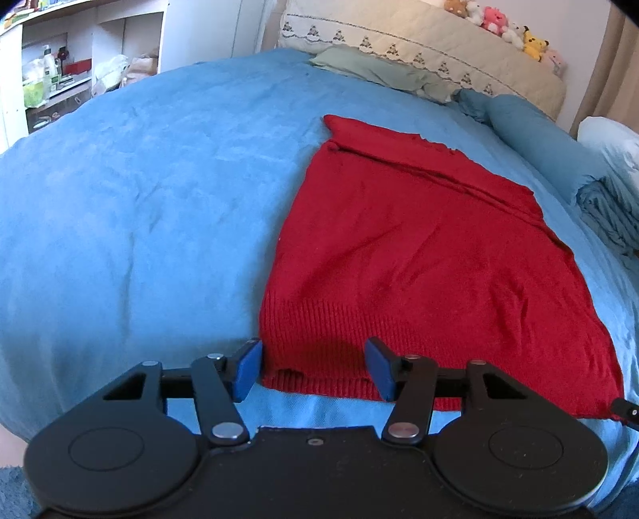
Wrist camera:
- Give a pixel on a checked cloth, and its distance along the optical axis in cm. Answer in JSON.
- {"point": null, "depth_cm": null}
- Give a pixel on the cream headboard, and its distance along the optical axis in cm. Answer in JSON.
- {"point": [419, 43], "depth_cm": 139.2}
- Is a green pillow in the frame? Answer in JSON.
- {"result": true}
- Point to the blue bedspread, then give the depth in cm. Answer in JSON.
- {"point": [139, 207], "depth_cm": 24.9}
